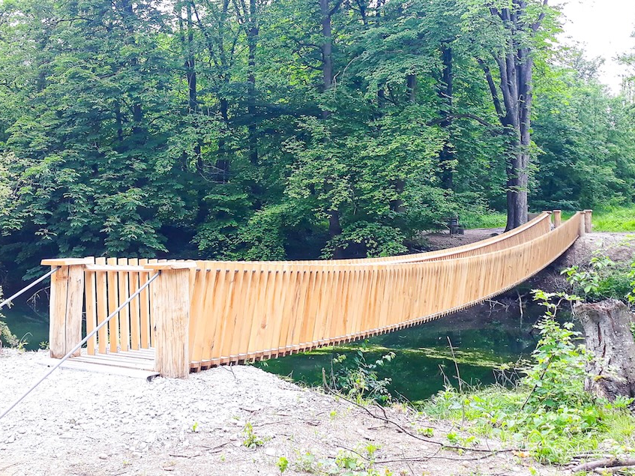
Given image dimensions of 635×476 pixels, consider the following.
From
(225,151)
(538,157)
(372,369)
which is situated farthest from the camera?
(538,157)

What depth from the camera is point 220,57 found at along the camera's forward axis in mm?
18961

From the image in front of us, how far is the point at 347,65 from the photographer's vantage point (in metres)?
16.6

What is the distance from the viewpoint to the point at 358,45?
53.0 feet

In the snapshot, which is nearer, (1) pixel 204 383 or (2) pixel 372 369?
(1) pixel 204 383

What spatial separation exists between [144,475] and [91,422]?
0.94 metres

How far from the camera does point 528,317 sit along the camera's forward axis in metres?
13.5

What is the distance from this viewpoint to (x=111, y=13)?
1755cm

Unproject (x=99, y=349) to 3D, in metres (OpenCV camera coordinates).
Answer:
(-1.85, 0.95, 5.03)

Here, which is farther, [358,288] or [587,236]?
[587,236]

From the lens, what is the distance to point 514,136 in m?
16.0

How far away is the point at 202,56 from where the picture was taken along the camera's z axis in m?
18.9

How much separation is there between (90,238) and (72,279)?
38.3ft

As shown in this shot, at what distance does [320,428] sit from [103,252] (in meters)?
14.3

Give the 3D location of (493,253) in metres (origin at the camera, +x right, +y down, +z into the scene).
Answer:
(2.82, 0.25, 9.55)

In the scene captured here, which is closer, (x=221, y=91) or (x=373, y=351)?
(x=373, y=351)

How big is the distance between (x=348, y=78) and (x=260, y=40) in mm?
3169

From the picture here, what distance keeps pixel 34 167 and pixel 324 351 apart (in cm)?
943

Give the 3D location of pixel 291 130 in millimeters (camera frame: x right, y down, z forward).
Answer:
(-779, -3176, 17619)

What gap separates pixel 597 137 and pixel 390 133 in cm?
1351

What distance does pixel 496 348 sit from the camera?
10.9 metres

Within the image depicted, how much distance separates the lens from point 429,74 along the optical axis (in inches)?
633

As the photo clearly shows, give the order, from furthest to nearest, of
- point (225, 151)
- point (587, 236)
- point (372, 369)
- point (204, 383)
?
point (225, 151)
point (587, 236)
point (372, 369)
point (204, 383)
